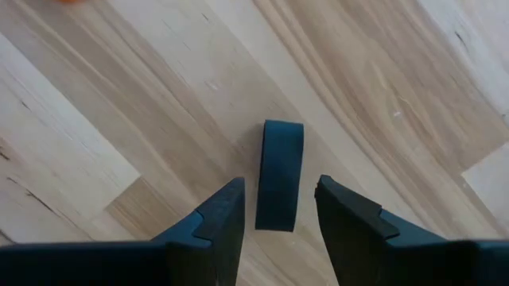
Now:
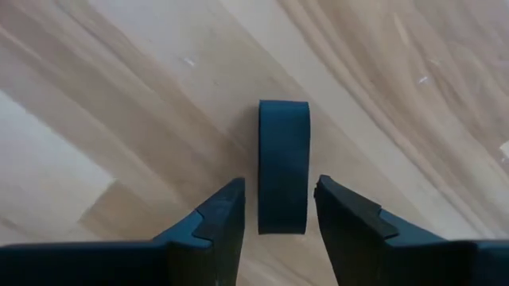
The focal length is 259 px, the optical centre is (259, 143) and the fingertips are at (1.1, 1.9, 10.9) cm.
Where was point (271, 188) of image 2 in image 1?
[268, 188]
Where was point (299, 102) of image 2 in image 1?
[296, 123]
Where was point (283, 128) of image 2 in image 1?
[281, 141]
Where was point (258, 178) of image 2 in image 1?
[259, 182]
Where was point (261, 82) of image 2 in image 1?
[267, 106]
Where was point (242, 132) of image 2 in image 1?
[248, 144]
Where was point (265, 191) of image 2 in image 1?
[263, 189]
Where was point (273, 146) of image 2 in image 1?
[273, 157]
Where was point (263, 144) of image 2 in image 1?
[265, 154]
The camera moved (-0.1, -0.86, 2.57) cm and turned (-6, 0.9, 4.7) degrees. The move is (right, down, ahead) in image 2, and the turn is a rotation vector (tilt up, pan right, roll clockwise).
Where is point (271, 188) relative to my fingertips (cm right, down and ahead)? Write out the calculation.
In image 1: (268, 188)
Lens distortion: small
With the camera's turn undone = (268, 188) rotated by (6, -0.9, -4.7) degrees = (266, 160)
Disparity in y = 160 - 188 = -28 px
Pixels from centre = 160 - 143 = 17 px
Depth = (focal length · move down - pixels from centre · move ahead) / disparity = (259 · (-0.86) - 17 · 2.57) / (-28) = (-222.74 - 43.69) / (-28) = -266.43 / (-28) = 9.5 cm
Right of the camera = (x - centre x) · depth / focal length = (271 - 259) · 9.5 / 259 = 0.4 cm
Down from the camera = (y - centre y) · depth / focal length = (188 - 143) · 9.5 / 259 = 1.7 cm
Offset = (right, down, depth) - fingertips = (0.4, 1.7, 9.5) - (1.1, 1.9, 10.9) = (-0.7, -0.2, -1.4) cm
Between the fingers? yes
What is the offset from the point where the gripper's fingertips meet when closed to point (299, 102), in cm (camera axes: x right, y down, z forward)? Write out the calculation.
In image 1: (296, 123)
Lens distortion: small
With the camera's turn undone = (296, 123) rotated by (6, -0.9, -4.7) degrees = (289, 93)
Disparity in x = 289 - 299 = -10 px
Pixels from centre = 289 - 259 = 30 px
Depth = (focal length · move right - pixels from centre · move ahead) / disparity = (259 · (-0.1) - 30 · 2.57) / (-10) = (-25.9 - 77.1) / (-10) = -103 / (-10) = 10.3 cm
Right of the camera = (x - centre x) · depth / focal length = (299 - 259) · 10.3 / 259 = 1.6 cm
Down from the camera = (y - centre y) · depth / focal length = (102 - 143) · 10.3 / 259 = -1.6 cm
Offset = (right, down, depth) - fingertips = (1.6, -1.6, 10.3) - (1.1, 1.9, 10.9) = (0.5, -3.5, -0.6) cm
Between the fingers? no
